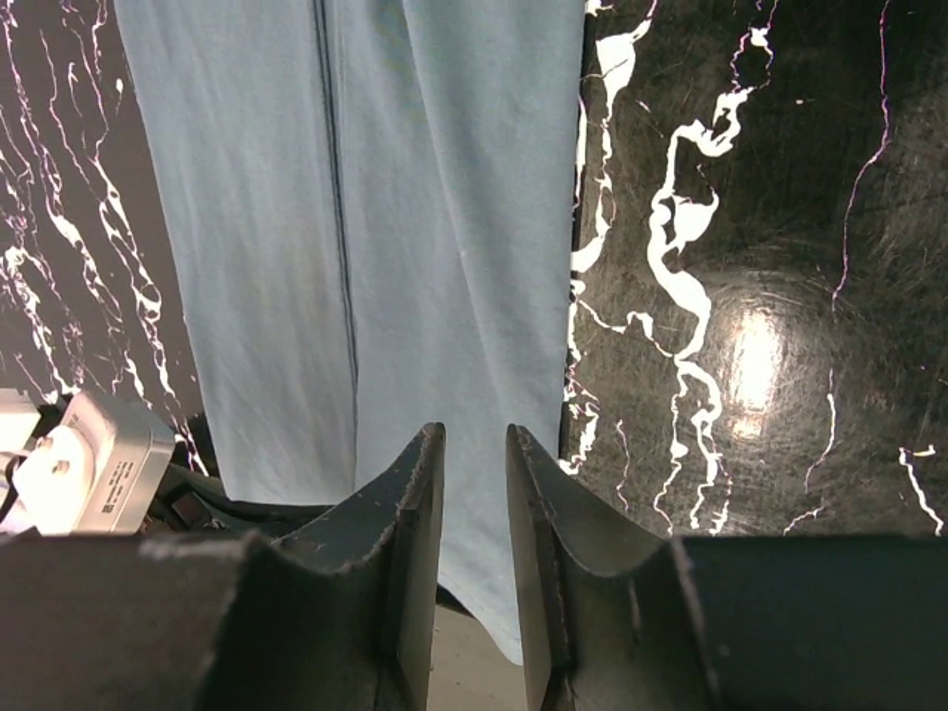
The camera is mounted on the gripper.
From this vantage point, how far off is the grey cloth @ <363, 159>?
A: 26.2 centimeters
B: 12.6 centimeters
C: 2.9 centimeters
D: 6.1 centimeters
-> A
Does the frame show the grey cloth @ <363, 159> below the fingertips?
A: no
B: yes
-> A
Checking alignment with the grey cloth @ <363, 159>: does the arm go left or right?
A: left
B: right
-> A
